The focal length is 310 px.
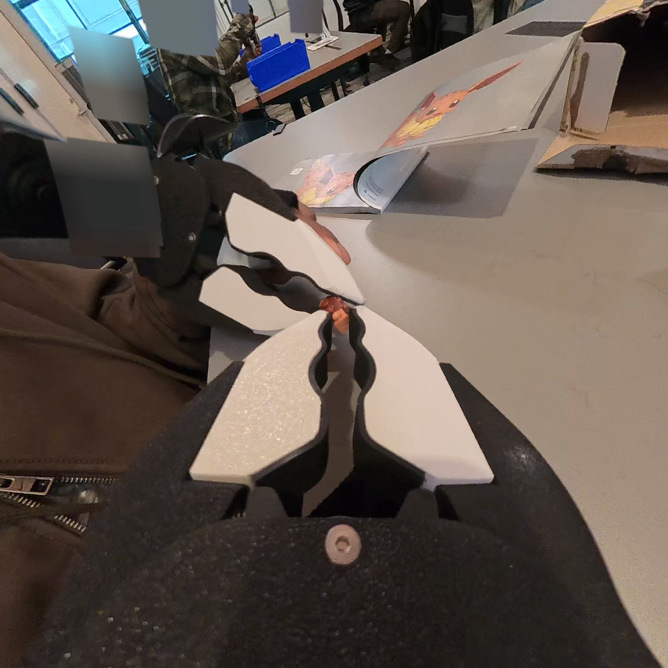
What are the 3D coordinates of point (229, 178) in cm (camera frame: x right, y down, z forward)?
(-5.7, -8.6, 17.0)

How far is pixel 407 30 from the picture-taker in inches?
125.89

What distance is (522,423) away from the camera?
15.1 centimetres

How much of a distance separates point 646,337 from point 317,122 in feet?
2.00

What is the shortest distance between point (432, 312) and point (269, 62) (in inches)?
69.96

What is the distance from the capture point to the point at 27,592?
0.568 feet

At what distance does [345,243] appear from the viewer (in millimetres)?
300

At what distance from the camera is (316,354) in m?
0.10

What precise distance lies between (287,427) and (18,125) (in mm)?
157

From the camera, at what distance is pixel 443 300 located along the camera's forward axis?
21.6cm

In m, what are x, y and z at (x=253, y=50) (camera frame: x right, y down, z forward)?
(-0.483, -1.732, 1.870)

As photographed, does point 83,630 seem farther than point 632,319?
No

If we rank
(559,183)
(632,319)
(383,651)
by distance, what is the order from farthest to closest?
1. (559,183)
2. (632,319)
3. (383,651)

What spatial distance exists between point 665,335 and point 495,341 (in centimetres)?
7.9

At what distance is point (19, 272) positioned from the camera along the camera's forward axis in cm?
30.3

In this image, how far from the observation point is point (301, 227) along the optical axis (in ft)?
0.53

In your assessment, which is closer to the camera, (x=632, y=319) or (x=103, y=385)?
(x=632, y=319)

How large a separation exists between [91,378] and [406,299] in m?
0.25

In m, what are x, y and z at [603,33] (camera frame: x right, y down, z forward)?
(0.223, -0.247, 0.242)

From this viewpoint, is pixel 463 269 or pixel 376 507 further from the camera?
pixel 463 269

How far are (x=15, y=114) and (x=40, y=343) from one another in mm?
3224

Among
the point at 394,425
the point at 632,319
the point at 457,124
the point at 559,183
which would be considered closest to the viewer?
the point at 394,425

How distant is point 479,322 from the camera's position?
194 millimetres
